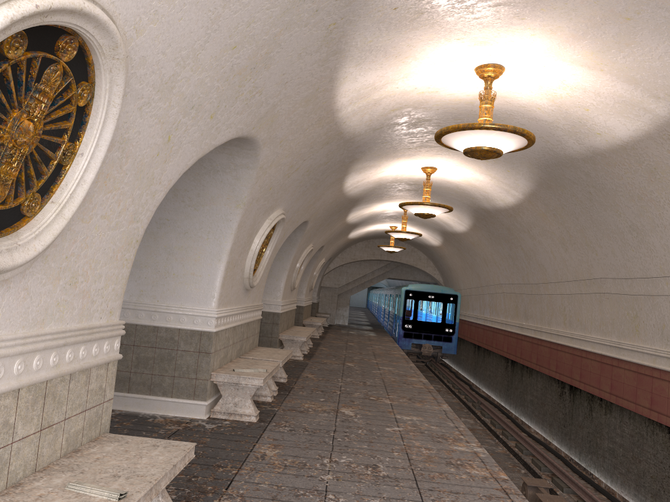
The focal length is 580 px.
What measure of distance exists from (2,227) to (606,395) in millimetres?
8908

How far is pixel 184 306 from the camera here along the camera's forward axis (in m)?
6.58

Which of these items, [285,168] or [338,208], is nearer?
[285,168]

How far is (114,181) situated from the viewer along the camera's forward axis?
3265 millimetres

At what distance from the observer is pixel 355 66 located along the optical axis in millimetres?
5267

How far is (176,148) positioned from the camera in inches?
152

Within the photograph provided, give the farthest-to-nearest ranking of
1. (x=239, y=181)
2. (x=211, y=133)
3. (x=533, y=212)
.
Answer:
(x=533, y=212), (x=239, y=181), (x=211, y=133)

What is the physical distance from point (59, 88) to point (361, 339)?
17781 millimetres

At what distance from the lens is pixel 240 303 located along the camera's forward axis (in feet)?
26.2

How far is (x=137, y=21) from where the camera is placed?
2.65 m

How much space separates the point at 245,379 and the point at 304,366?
512cm

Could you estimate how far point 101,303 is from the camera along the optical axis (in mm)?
3547

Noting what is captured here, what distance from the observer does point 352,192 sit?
11.9 metres

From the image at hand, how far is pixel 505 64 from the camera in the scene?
19.2 feet

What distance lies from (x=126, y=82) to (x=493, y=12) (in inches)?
130

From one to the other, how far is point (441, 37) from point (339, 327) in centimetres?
2028

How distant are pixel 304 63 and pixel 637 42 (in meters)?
2.77

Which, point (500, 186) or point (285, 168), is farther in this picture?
point (500, 186)

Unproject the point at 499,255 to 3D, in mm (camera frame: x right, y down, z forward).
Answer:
(4090, 106, 14423)

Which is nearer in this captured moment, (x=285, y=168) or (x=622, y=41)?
(x=622, y=41)

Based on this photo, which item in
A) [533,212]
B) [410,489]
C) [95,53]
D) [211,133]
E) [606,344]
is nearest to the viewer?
[95,53]

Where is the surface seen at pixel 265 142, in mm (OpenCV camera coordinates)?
(-662, -1029, 5514)

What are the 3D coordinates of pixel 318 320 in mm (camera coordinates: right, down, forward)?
(-561, 2343, 19508)
